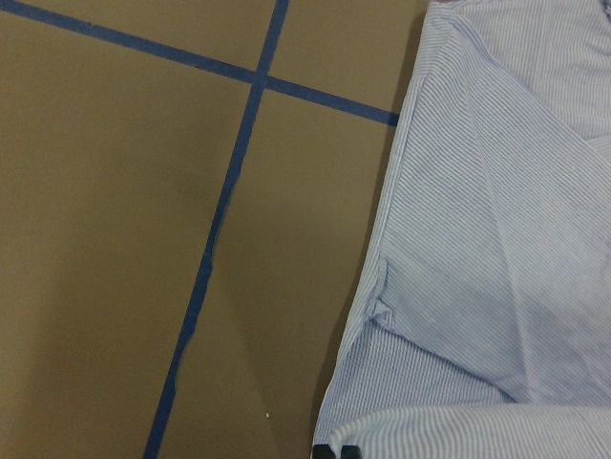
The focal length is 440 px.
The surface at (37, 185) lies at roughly 32.6 centimetres from the camera.
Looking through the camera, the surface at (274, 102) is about 33.6 centimetres away.
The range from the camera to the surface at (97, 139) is 33.0 centimetres.
